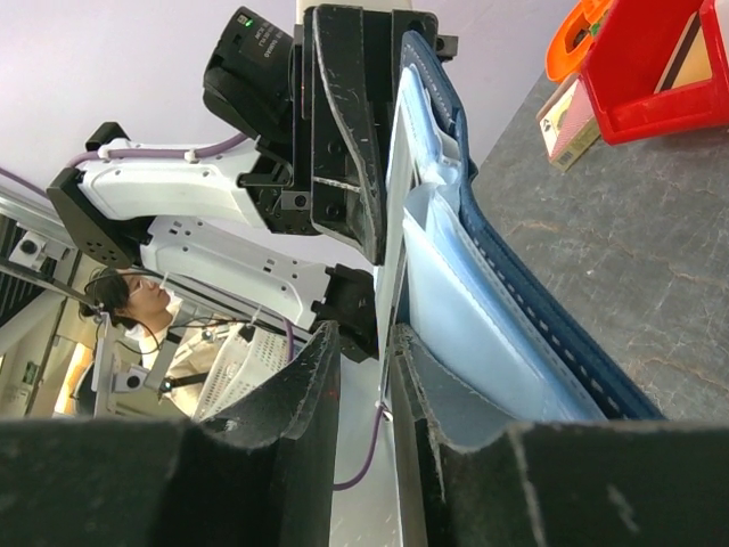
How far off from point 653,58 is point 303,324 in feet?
1.31

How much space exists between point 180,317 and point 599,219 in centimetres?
73.9

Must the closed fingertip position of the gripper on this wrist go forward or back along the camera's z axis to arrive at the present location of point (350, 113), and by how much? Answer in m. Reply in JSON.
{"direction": "forward", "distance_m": 0.056}

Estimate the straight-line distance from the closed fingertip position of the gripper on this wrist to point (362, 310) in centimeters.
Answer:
38.8

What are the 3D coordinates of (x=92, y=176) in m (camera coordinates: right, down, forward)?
(-0.239, -0.086, 0.432)

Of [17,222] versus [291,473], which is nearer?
[291,473]

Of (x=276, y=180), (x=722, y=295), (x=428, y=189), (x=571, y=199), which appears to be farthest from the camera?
(x=571, y=199)

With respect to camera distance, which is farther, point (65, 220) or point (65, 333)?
point (65, 333)

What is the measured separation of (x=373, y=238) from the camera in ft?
0.59

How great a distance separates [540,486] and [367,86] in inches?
8.05

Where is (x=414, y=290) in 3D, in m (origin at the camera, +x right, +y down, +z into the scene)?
(0.013, 0.004, 0.133)

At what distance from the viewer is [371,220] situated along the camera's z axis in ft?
0.59

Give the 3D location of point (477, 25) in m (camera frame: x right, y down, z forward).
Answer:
(0.163, -0.357, 0.704)

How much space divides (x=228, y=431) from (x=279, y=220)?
0.33 m

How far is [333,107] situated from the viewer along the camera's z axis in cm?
20.6

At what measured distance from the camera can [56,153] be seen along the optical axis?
2.569 feet

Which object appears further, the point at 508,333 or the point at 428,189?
the point at 428,189

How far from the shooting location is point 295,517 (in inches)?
2.53

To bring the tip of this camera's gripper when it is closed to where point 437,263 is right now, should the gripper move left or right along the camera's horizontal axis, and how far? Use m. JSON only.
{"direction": "right", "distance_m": 0.018}

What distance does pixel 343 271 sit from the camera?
55.3 centimetres

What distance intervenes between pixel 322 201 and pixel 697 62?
0.31m

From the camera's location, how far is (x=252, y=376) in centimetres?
88.6

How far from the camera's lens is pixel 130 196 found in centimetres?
43.8

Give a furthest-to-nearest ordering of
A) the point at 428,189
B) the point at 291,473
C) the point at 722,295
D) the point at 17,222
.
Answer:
the point at 17,222
the point at 722,295
the point at 428,189
the point at 291,473

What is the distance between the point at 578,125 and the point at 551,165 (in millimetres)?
60

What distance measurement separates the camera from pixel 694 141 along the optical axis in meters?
0.34

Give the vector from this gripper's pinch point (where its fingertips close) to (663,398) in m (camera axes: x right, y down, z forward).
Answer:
(0.171, 0.054, 0.128)
